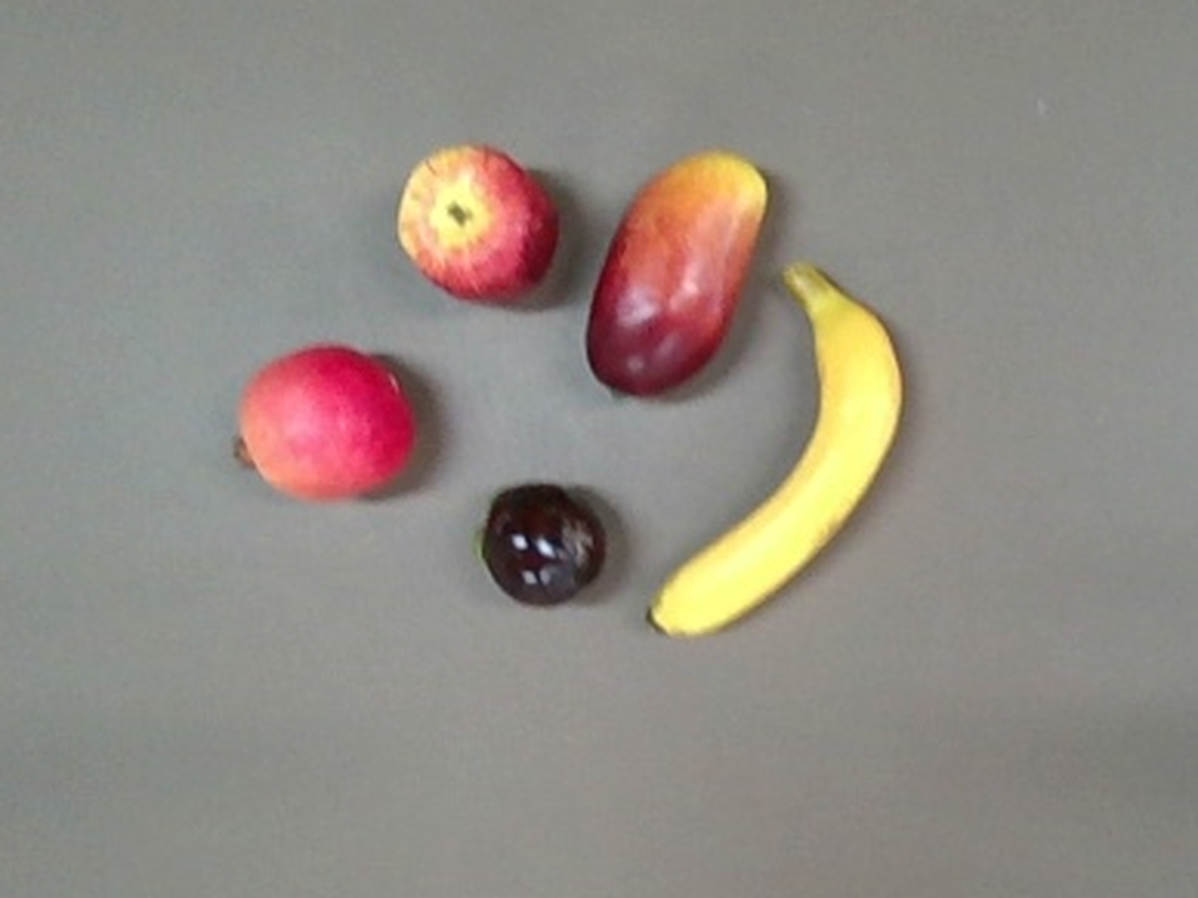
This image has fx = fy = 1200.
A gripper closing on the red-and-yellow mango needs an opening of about six centimetres.
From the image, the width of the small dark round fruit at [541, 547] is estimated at six centimetres.
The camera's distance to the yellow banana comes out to fifty-seven centimetres.
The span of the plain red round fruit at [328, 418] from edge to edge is eight centimetres.
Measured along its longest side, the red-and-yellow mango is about twelve centimetres.
